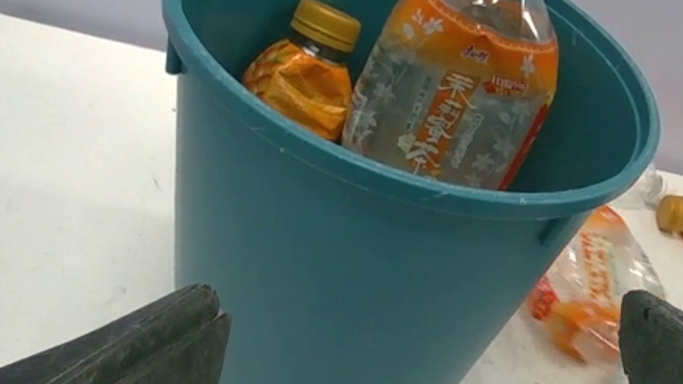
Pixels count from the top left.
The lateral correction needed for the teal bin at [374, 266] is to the left.
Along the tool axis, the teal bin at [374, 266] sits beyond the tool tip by 0.08 m.
